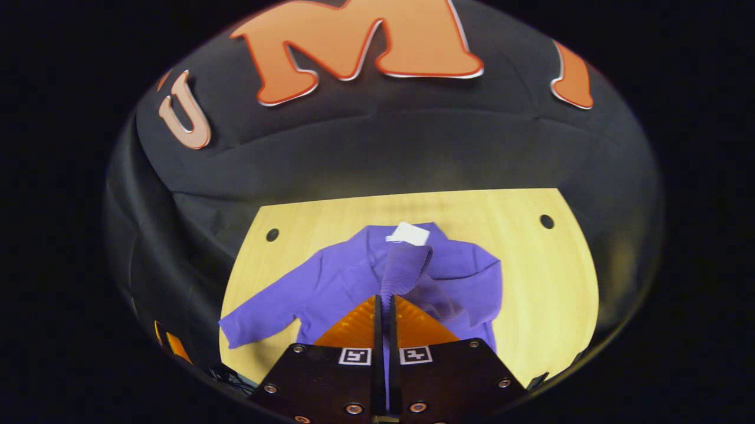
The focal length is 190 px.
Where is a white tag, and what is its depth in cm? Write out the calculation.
Pixel: (408, 234)
Edges: (393, 231), (429, 236)
Span in pixels = √((429 - 393)² + (236 - 231)²) = 36 px
True span ≈ 8.7 cm
Distance = focal length × true span / span in pixels = 190 × 8.7 / 36 = 45.9 cm
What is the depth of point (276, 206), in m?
0.63
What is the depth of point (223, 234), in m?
0.60
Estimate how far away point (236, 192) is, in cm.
51.0
